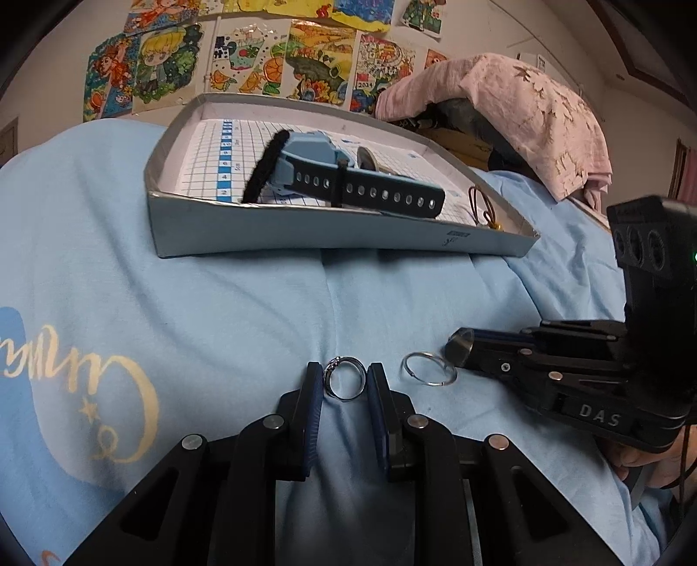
Question: Does the camera see the spot at (265, 373) at a greater distance than the spot at (323, 79)?
Answer: no

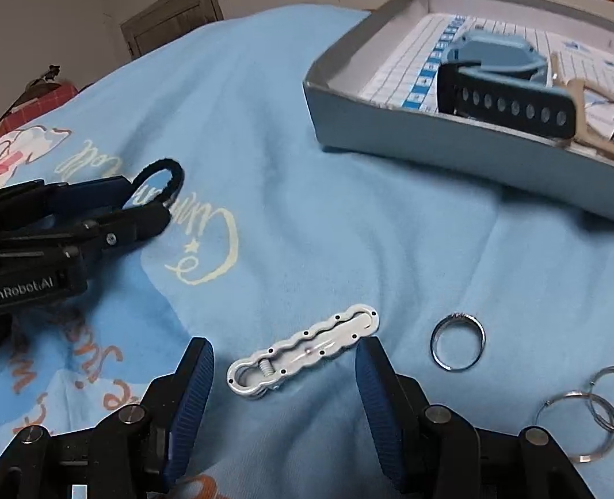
Question: Does the camera see the spot at (312, 163) at a greater distance than the spot at (58, 440)?
Answer: yes

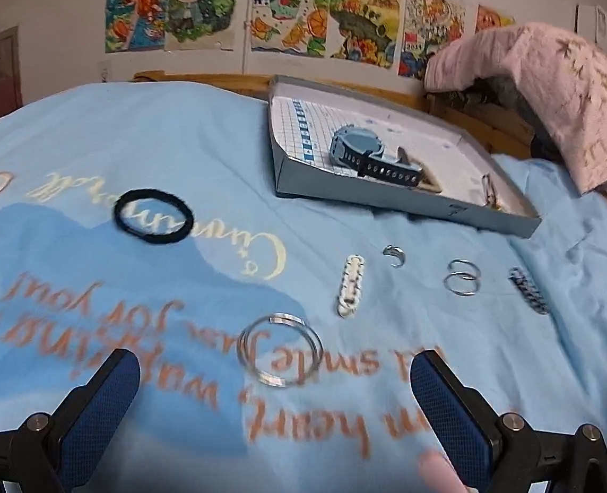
Question: Does the camera see the spot at (490, 25) at a greater distance than the spot at (277, 135)?
Answer: yes

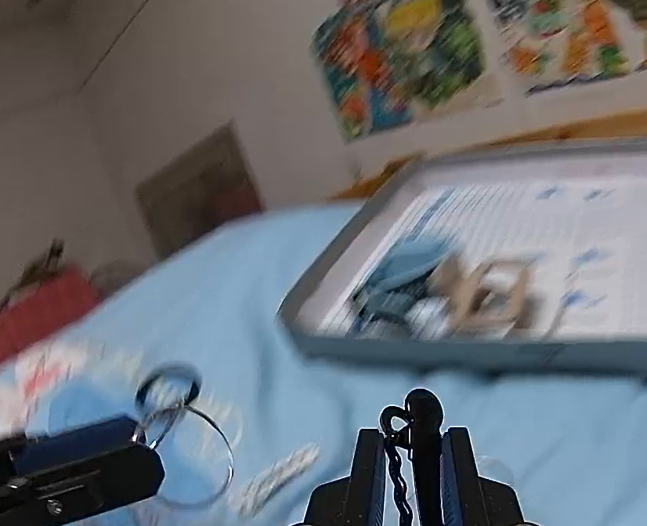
Question: Does the camera see the spot at (341, 513) at a greater distance than the spot at (441, 154)?
Answer: no

